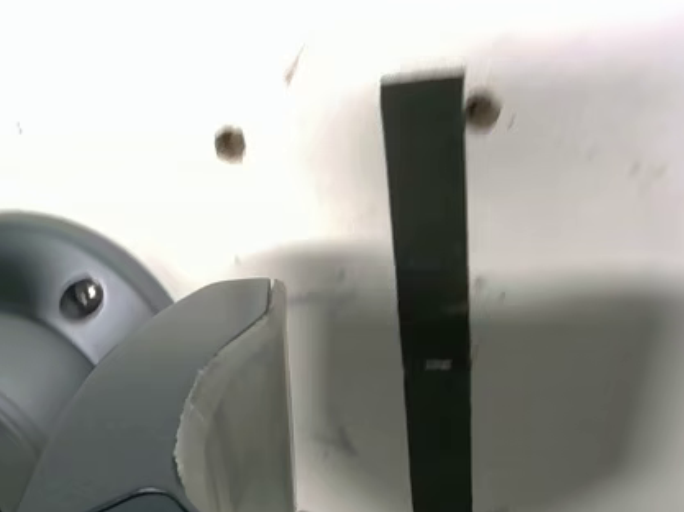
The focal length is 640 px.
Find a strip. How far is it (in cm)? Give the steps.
Pixel: (430, 304)
Endpoints: (397, 304), (467, 301)
Span in pixels = sqrt((467 - 397)^2 + (304 - 301)^2) = 70 px
Actual span ≈ 2.0 cm
Depth = focal length * actual span / span in pixels = 640 * 2.0 / 70 = 18.3 cm
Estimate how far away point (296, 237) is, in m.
0.18
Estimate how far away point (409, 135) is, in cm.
16.1
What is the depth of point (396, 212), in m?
0.17
